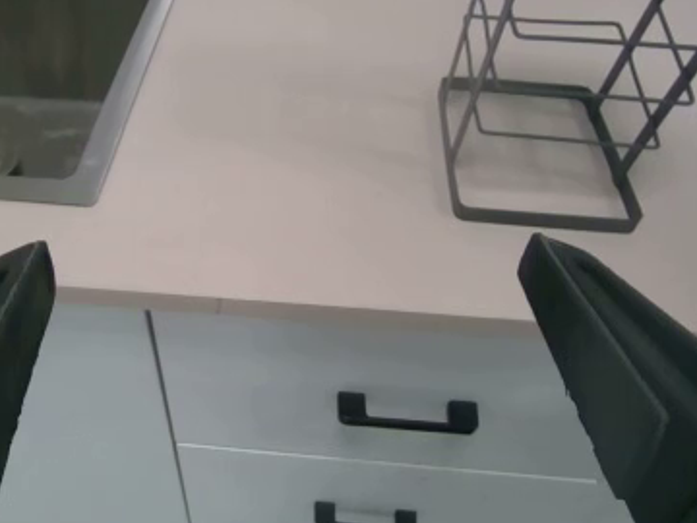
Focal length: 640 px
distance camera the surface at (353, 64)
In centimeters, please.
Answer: 55.5cm
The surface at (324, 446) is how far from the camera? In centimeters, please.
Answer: 51.2cm
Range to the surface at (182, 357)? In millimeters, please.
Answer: 405mm
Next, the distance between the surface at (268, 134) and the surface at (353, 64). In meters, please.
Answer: 0.128m
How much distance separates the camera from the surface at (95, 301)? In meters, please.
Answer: 0.358m
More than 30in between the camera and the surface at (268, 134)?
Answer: No
